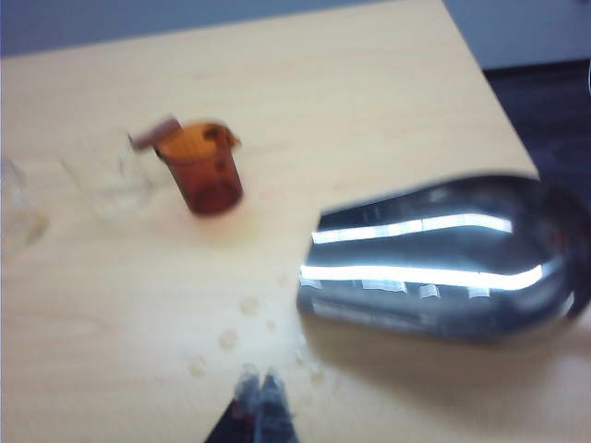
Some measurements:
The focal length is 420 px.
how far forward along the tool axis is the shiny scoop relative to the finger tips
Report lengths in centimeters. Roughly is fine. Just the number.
14
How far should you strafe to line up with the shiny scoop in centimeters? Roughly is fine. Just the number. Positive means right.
11
